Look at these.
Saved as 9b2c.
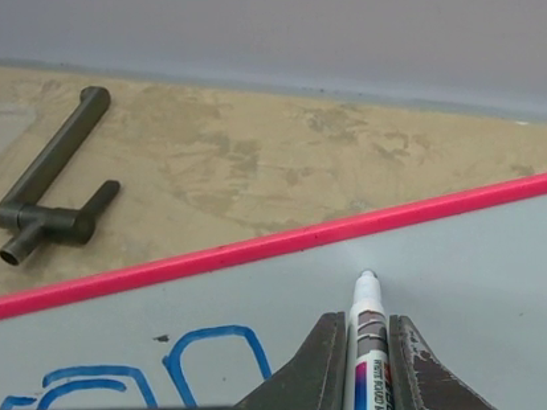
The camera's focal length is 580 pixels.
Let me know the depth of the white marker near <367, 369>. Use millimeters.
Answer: 113mm
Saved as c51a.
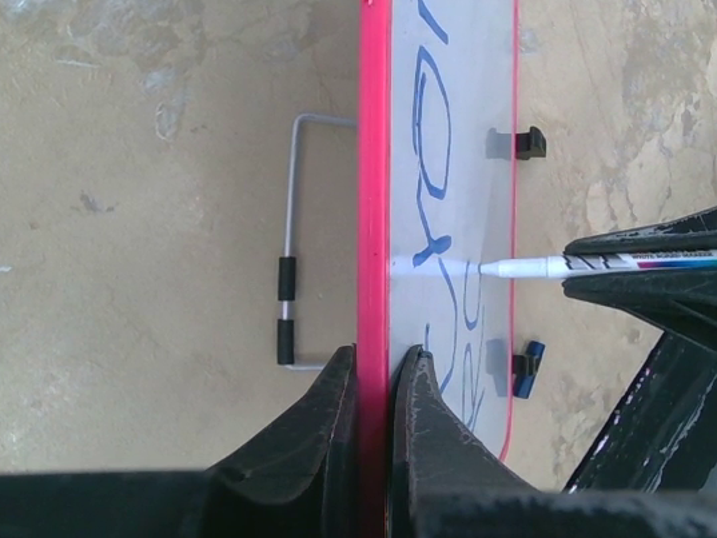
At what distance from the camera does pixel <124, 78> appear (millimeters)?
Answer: 323mm
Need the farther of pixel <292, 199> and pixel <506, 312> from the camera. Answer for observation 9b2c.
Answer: pixel <292, 199>
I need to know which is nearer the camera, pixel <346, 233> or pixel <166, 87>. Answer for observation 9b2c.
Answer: pixel <346, 233>
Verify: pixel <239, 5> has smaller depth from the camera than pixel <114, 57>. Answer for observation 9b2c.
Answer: yep
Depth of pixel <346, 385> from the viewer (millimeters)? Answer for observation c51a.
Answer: 113mm
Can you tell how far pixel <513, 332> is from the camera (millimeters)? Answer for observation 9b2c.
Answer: 190mm
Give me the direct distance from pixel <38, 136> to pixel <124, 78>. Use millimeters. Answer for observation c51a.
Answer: 54mm
